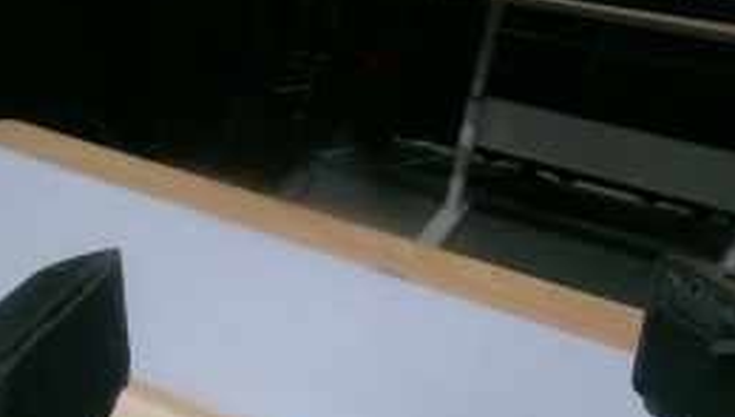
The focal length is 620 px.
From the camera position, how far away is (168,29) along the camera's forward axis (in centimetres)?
157.3

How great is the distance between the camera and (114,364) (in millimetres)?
83

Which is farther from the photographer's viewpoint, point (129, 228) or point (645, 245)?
point (645, 245)

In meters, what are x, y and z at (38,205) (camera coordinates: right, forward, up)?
(-0.302, 0.543, 0.003)

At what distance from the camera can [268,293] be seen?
47.4 cm

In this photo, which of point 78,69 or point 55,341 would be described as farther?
point 78,69

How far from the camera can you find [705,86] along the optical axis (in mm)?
1706

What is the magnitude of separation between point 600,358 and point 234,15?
1356mm

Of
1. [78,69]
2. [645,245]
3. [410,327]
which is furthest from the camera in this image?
[645,245]

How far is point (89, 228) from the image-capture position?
52.3cm

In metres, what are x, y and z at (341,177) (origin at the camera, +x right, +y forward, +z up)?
(-0.092, 2.129, 0.104)

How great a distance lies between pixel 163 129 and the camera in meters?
1.65

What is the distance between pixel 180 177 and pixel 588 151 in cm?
138.6

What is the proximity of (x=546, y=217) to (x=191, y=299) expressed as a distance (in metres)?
1.75

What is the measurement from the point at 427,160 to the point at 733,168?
990 millimetres

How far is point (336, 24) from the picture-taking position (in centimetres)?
211.1

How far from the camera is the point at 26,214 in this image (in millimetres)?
528

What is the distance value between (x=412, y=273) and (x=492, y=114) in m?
1.36

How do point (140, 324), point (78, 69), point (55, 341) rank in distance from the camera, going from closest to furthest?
point (55, 341) → point (140, 324) → point (78, 69)

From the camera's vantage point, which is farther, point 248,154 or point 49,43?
point 248,154

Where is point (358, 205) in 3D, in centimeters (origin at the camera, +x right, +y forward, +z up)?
(-3.1, 196.5, 0.6)

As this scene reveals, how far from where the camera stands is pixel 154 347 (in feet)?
1.32

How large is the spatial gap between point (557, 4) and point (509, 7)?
654mm
